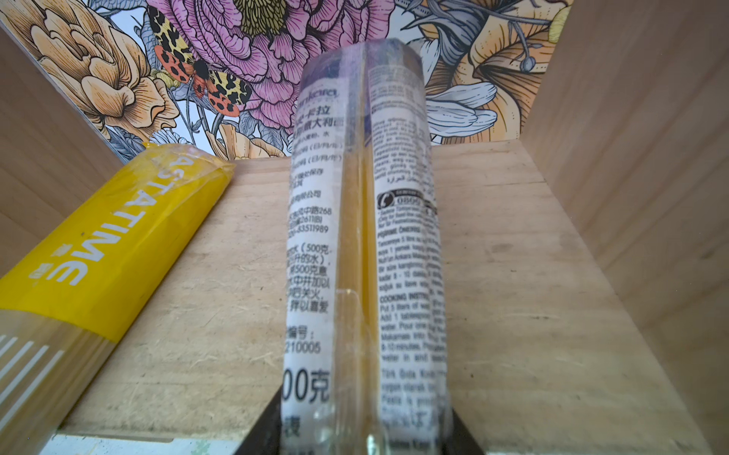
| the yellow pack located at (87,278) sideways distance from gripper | Left by 14.1 centimetres |
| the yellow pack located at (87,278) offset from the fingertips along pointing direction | 5.2 centimetres |
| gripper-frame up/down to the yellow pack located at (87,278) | Up by 1.0 centimetres |
